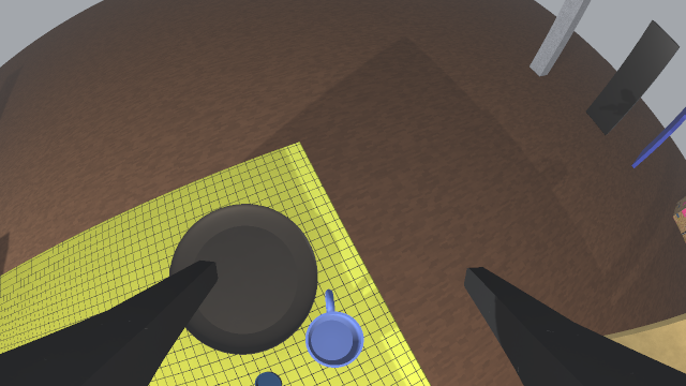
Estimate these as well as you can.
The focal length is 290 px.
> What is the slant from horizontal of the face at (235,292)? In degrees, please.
around 0 deg
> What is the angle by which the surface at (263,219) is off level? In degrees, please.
around 24 deg
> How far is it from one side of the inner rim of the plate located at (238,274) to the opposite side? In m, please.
around 0.25 m
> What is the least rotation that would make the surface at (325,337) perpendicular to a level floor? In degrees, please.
around 90 deg
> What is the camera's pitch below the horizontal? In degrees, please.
around 61 deg
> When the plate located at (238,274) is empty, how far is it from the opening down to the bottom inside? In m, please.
around 0.02 m
